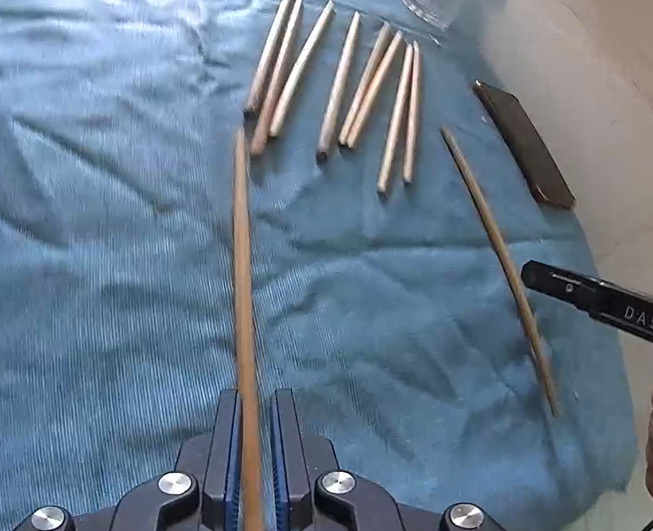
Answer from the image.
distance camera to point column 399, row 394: 19 cm
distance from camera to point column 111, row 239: 16 cm
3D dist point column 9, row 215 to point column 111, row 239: 5 cm
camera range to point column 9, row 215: 14 cm
